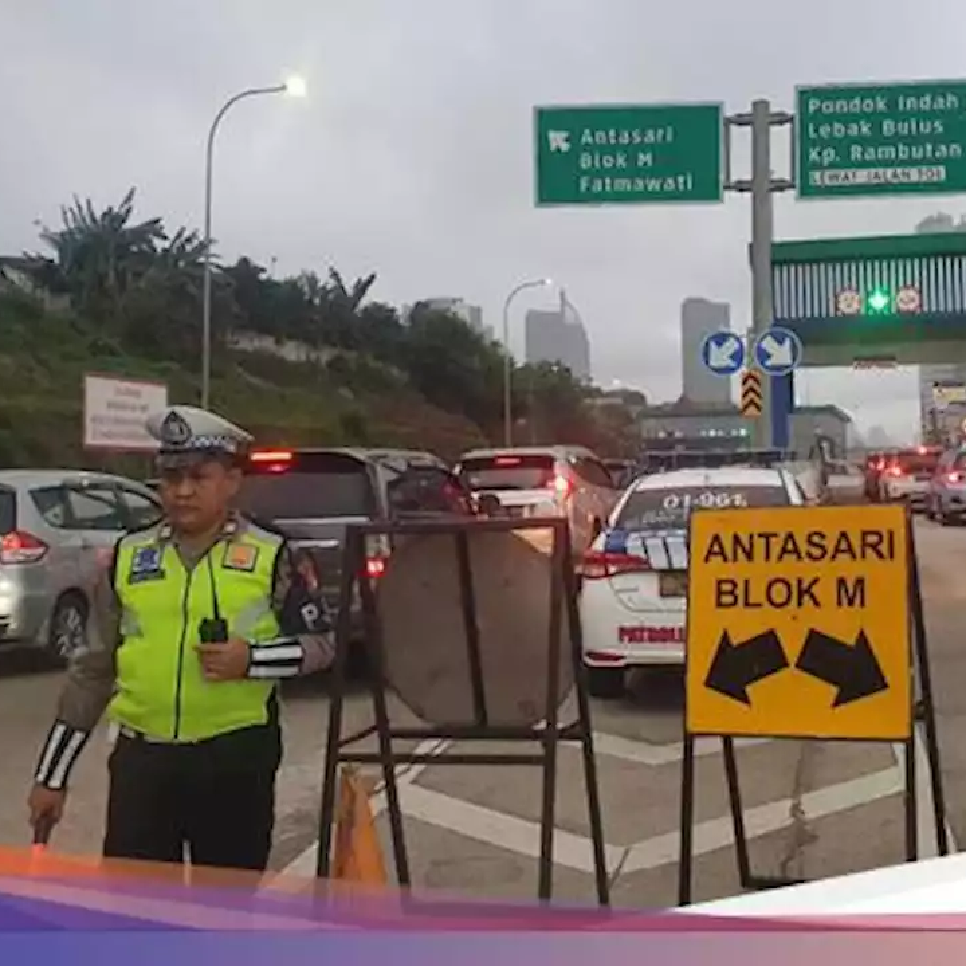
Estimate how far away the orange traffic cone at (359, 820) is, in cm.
391.2
